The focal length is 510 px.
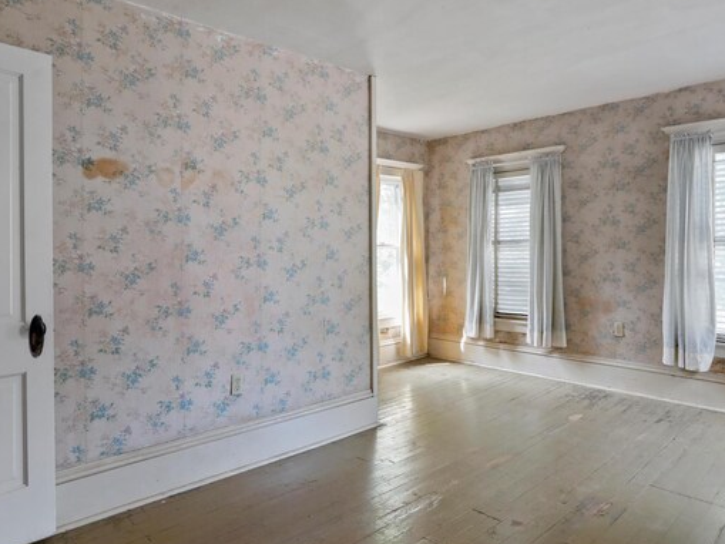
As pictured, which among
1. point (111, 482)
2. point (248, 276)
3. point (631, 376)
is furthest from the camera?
point (631, 376)

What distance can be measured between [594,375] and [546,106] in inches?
98.4

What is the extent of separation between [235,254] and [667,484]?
2.69m

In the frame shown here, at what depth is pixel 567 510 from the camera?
8.00 ft

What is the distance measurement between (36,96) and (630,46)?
331 cm

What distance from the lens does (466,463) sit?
2994 mm

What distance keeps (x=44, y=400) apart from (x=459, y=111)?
3947 mm

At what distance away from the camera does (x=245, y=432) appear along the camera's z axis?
2.97 m

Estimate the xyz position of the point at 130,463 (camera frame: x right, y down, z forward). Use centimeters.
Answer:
(-114, 94, 252)

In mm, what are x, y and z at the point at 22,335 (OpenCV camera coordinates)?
(-1399, 260, 2116)

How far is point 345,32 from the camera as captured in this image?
2.92 metres

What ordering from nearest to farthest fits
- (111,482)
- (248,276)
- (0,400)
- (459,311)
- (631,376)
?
(0,400) → (111,482) → (248,276) → (631,376) → (459,311)

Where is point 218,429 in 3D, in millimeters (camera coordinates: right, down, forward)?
(-807, 884, 2876)

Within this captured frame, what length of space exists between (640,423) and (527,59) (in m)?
2.71

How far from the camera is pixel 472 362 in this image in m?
5.57

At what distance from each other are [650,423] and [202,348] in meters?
3.15

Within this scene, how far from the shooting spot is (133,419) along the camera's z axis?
2560 mm

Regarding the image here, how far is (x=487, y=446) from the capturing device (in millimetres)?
3253

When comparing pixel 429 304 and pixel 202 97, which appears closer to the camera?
pixel 202 97

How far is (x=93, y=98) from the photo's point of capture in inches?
95.6

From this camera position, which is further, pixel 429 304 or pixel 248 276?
pixel 429 304

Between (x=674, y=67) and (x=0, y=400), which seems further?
(x=674, y=67)

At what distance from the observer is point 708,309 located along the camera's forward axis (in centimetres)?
384
